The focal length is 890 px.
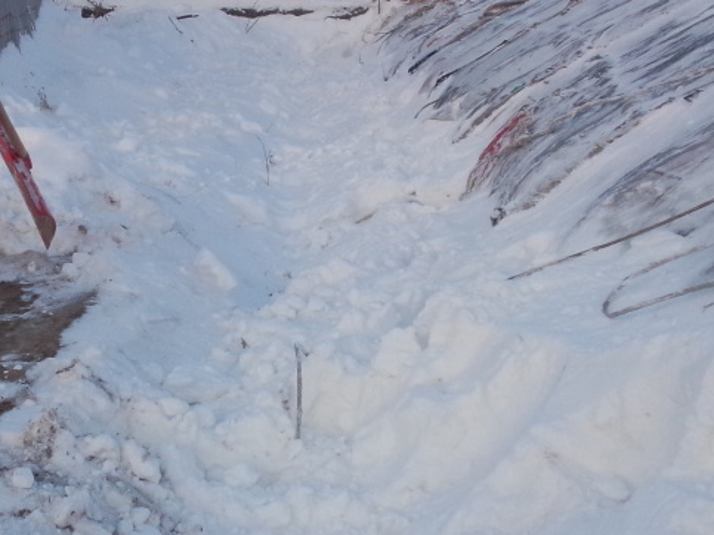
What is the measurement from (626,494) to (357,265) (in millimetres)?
2083

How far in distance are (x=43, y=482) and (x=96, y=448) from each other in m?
0.21

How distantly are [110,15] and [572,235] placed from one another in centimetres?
1137

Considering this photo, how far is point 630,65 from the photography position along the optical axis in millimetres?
5172

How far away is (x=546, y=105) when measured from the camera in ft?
17.0

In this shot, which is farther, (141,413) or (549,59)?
(549,59)

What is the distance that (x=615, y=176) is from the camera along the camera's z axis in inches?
143

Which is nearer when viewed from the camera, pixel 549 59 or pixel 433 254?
pixel 433 254

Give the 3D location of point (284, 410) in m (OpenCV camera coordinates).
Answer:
(-0.24, 0.47, 2.98)

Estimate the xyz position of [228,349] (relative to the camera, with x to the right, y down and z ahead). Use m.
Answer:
(-0.49, 0.31, 3.34)

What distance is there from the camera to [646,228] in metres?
3.16

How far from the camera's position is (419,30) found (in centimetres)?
1111

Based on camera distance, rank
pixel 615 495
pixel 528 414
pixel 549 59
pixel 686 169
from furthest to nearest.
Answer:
pixel 549 59 > pixel 686 169 > pixel 528 414 > pixel 615 495

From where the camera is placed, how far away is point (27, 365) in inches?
112

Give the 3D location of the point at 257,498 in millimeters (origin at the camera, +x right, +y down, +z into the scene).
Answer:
(-285, 656, 2553)

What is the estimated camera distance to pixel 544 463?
88.8 inches

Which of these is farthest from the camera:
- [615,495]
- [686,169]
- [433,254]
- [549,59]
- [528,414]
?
[549,59]

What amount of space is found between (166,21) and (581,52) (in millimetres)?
8537

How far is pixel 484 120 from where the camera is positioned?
18.7 feet

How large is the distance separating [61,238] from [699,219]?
263 centimetres

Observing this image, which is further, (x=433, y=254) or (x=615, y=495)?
(x=433, y=254)

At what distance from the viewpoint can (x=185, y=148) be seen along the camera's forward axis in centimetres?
599

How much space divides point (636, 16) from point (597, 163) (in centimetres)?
286
